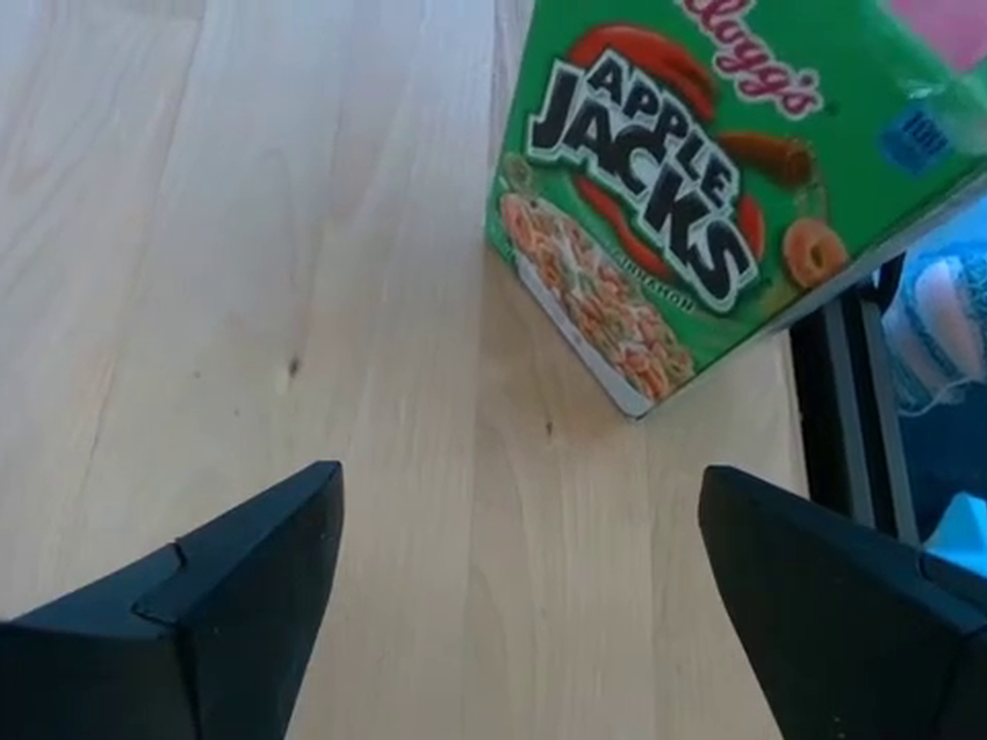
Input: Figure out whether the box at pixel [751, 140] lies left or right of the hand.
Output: right
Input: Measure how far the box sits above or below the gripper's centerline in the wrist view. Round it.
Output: Moving 5 centimetres up aligns it.
